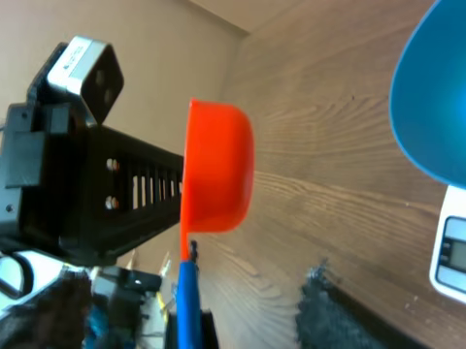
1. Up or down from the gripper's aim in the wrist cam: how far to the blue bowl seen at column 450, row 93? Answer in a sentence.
In end-effector coordinates, the vertical delta from the gripper's pointing axis to the blue bowl is 1.1 inches up.
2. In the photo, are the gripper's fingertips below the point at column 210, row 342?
No.
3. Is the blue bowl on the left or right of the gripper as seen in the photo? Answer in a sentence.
With respect to the fingers, the blue bowl is located on the right.
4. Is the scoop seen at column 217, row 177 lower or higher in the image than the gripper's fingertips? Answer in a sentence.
The scoop seen at column 217, row 177 is higher in the image.
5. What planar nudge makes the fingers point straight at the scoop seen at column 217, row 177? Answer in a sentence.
For the TCP to aim directly at the scoop seen at column 217, row 177, the required in-plane correction is 0.3 inches to the right and 0.7 inches up.
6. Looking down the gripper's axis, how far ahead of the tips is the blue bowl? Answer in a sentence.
The gripper's remaining advance to be level with the blue bowl is 6.8 inches.
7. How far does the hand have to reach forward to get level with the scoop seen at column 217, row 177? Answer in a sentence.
The gripper's remaining advance to be level with the scoop seen at column 217, row 177 is 1.5 inches.
